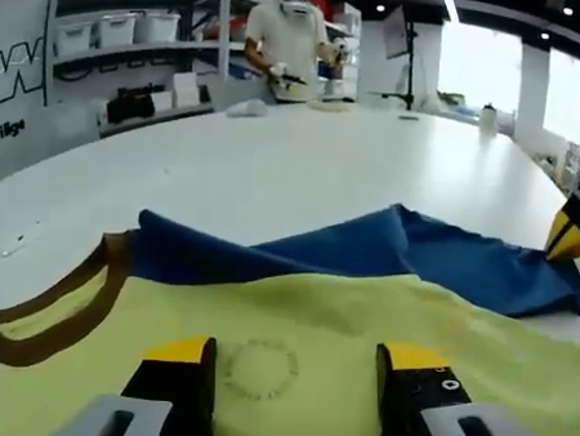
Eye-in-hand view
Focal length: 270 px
Depth to the point at (451, 27), please. Measure in inches. 146.0 inches
The point at (490, 44) from the point at (289, 434), distance, in inches? 234.5 inches
checking depth order, the point at (490, 44) or the point at (195, 198) nearer the camera? the point at (195, 198)
How far back from the lens is the point at (289, 434), in inches? 3.1 inches
